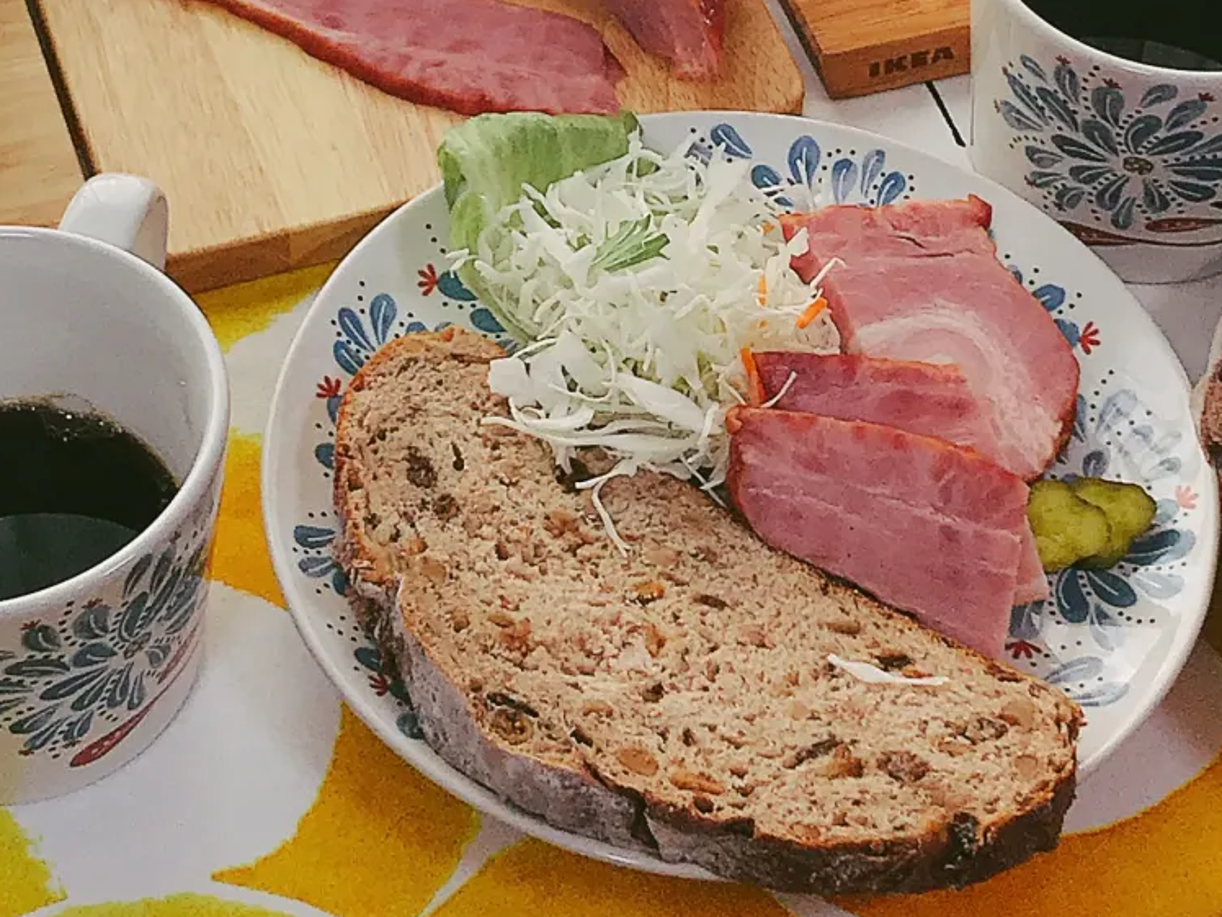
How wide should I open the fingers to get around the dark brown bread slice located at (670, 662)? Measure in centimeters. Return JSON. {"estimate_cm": 7}
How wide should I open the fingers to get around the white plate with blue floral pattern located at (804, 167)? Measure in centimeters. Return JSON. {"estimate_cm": 21}
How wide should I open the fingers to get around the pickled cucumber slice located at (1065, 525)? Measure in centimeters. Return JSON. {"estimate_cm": 2}
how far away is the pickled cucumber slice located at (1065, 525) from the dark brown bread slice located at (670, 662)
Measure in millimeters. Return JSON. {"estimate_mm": 94}
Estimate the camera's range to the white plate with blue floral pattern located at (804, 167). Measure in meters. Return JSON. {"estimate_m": 0.74}
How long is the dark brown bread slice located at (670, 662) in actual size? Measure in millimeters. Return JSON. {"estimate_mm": 165}
